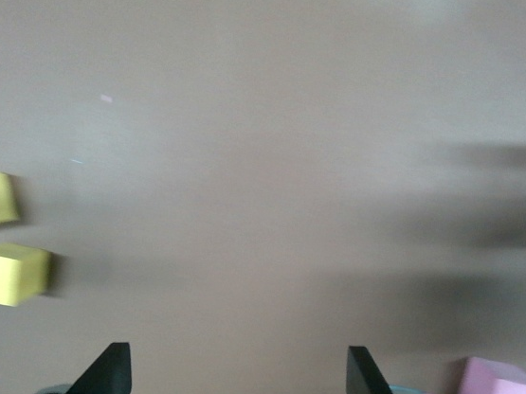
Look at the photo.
- how far to strafe and how far to raise or lower to aim at the pink block at [497, 387]
No need to be exact. Say it as you would aloud.
- right thirty centimetres, then down sixteen centimetres
- After a 20 centimetres push forward along its pointing axis, is the end effector still shy of the pink block at [497, 387]? True or false?
- true
- Question for the scene: gripper goes 19 centimetres ahead in its facing direction — is the yellow cube at [4, 274] still beyond it? True or false?
- true
- lateral delta fingertips to the yellow cube at [4, 274]
No need to be exact. Say it as you would aloud.
- left thirty centimetres
